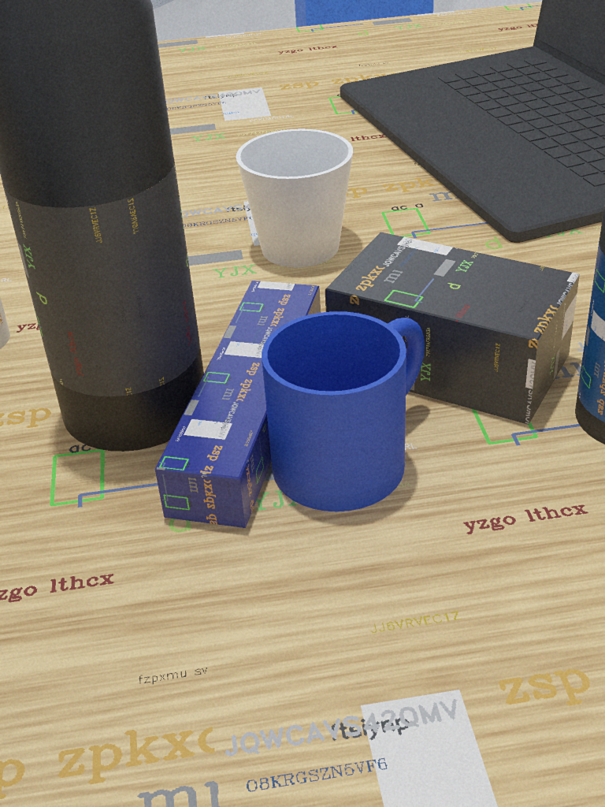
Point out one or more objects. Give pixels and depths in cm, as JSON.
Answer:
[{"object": "box", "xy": [468, 319], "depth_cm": 56.7}, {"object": "laptop", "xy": [509, 124], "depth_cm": 88.7}]

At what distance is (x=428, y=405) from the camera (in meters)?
0.60

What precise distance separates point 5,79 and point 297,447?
22.1cm

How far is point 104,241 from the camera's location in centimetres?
50.3

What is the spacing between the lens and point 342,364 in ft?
1.85

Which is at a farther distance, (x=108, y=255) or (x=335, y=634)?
(x=108, y=255)

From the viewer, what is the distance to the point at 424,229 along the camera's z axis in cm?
77.3

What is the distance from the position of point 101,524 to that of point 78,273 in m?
0.13

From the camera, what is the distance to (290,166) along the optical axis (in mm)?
757

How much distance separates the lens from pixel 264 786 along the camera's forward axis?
414 mm

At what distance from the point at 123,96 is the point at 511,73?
0.61 meters

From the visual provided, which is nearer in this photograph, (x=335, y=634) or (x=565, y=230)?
(x=335, y=634)

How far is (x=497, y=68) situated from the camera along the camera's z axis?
3.255 feet

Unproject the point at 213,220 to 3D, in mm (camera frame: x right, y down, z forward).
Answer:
(-71, -145, 803)

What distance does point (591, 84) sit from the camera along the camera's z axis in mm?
951

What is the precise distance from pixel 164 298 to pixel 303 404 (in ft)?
0.34

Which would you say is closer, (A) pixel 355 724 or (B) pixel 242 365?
(A) pixel 355 724

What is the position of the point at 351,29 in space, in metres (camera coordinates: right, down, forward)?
(0.056, -0.422, 1.147)
